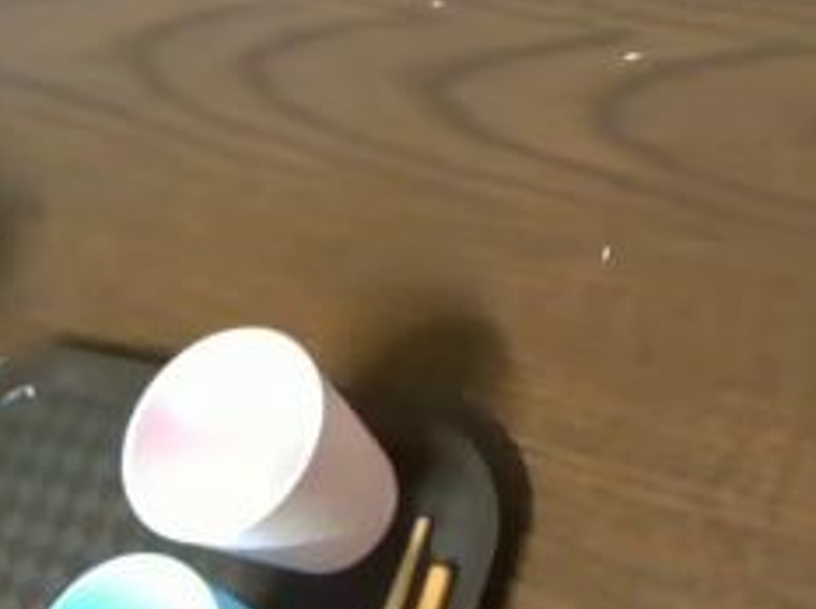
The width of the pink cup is 9.5cm.
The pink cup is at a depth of 40.5cm.
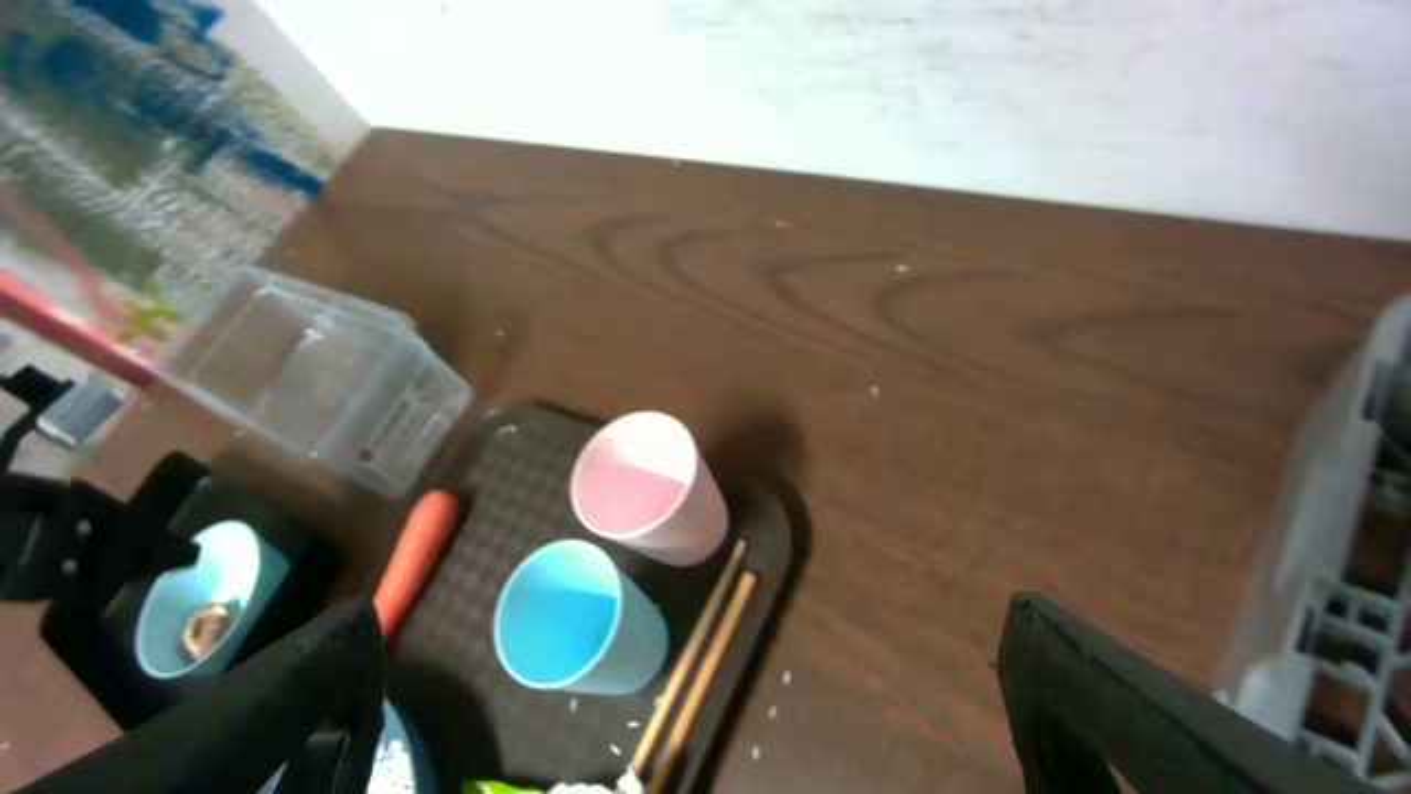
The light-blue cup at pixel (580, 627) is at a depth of 42.1cm.
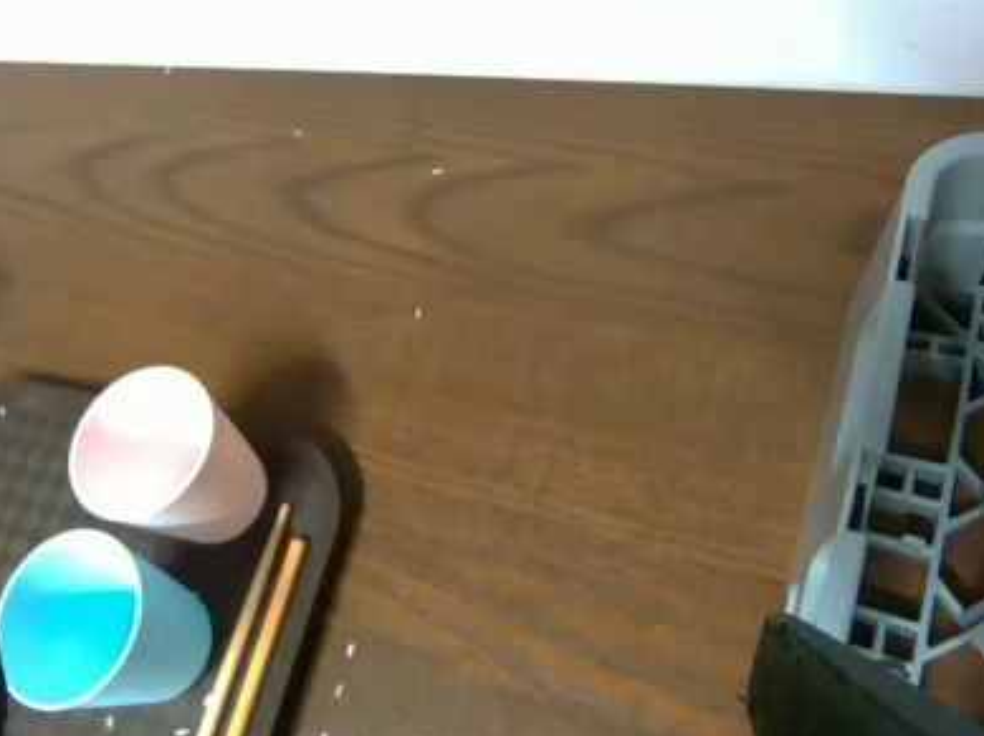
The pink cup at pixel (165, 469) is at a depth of 40.8cm.
